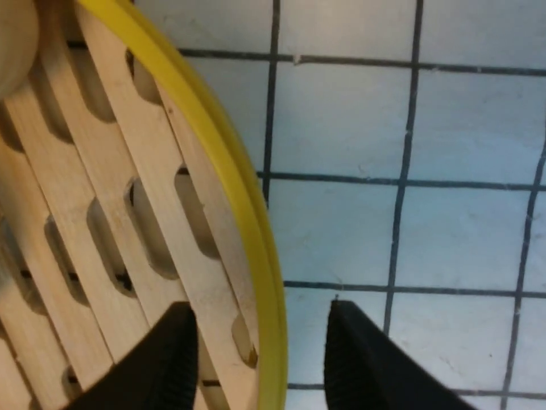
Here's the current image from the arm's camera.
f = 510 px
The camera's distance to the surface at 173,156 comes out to 6.2 in.
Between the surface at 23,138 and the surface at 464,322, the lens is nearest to the surface at 23,138.
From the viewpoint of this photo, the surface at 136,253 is 6.5 in away.
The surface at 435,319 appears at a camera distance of 7.3 in.
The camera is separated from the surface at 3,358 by 6.5 in.
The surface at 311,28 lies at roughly 6.5 in from the camera.
